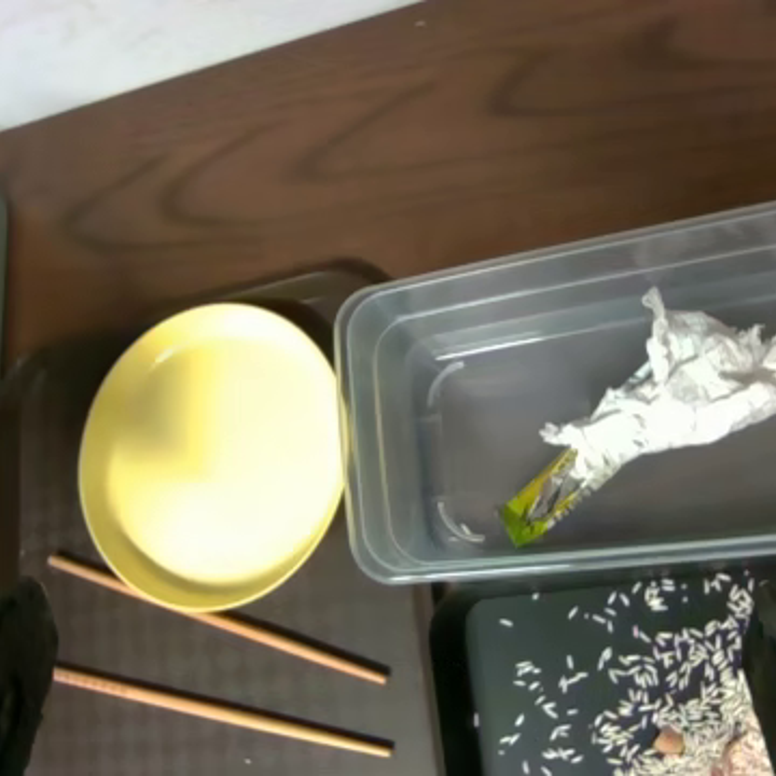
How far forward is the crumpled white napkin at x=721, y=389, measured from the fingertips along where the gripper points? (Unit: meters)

0.213m.

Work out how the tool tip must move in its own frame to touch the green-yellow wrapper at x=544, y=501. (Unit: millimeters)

73mm right; 121mm down; 215mm forward.

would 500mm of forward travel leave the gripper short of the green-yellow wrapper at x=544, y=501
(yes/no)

No.

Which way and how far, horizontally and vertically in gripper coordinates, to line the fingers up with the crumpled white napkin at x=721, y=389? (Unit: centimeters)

14.7cm right; 6.0cm down.

